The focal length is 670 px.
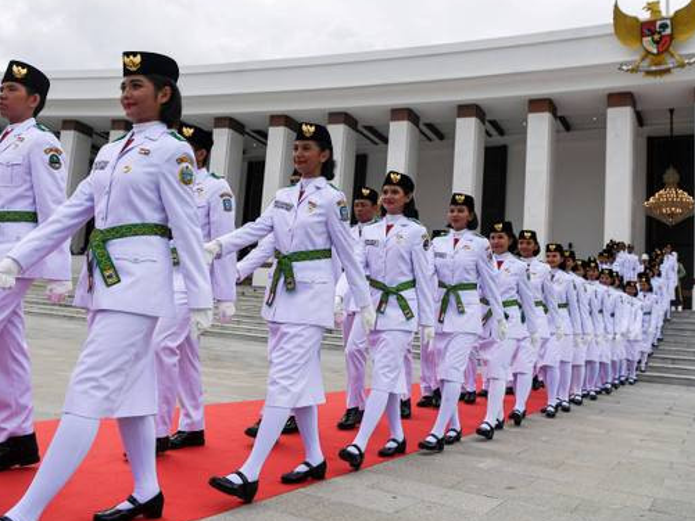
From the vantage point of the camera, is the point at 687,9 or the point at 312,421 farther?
the point at 687,9

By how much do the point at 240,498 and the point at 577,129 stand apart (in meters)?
25.1

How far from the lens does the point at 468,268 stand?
5.15 metres

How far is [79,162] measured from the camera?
27.6 metres

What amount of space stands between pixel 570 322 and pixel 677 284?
1327 cm

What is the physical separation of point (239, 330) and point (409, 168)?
10453 mm

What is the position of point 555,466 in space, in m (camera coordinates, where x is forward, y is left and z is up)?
(4.50, -1.39, -1.37)

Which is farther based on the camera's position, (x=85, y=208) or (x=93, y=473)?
(x=93, y=473)

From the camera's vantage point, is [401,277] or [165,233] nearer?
[165,233]

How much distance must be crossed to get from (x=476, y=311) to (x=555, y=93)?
17620 mm

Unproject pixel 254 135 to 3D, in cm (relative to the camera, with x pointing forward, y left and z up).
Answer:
(2784, 389, 525)

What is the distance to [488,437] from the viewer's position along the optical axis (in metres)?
5.31

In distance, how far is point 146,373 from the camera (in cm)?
257

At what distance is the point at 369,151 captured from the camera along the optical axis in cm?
2956

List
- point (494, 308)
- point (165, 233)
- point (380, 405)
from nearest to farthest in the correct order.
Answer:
point (165, 233)
point (380, 405)
point (494, 308)

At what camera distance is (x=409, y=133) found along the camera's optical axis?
23154 millimetres

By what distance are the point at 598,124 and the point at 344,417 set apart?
21.9 meters

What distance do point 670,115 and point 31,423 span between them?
23365 millimetres

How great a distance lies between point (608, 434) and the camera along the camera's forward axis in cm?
620

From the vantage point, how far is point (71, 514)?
2698 mm

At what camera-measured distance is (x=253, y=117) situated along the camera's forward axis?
25077 millimetres

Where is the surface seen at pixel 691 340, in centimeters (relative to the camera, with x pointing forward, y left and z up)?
(1464, -744, -173)

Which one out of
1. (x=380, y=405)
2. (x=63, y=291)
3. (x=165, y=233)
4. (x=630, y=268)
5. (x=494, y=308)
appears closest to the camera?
(x=165, y=233)
